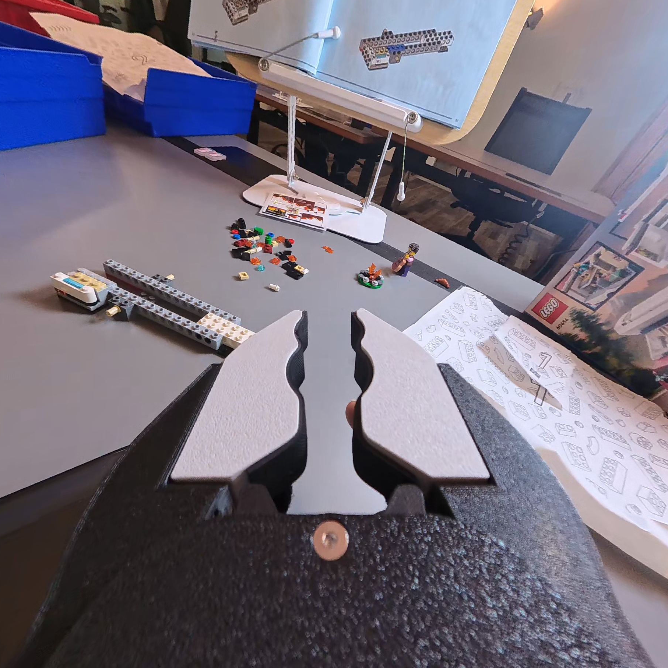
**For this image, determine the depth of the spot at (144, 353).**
Close to 8.3 inches.

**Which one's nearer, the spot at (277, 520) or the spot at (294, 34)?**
The spot at (277, 520).

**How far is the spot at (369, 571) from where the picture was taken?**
1.8 inches, roughly.

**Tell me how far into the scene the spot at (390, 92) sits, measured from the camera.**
Around 13.8 inches.

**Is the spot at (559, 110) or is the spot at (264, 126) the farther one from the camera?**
The spot at (264, 126) is farther.

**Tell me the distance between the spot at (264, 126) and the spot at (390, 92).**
162.4 inches or so.

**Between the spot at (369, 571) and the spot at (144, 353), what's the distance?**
~8.6 inches

